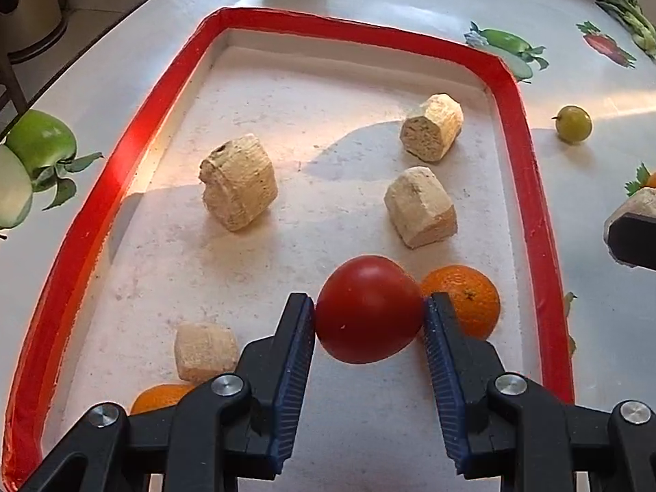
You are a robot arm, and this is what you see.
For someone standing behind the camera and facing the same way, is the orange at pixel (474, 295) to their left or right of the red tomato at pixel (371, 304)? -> right
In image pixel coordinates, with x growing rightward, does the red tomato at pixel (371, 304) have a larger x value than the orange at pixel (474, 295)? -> no
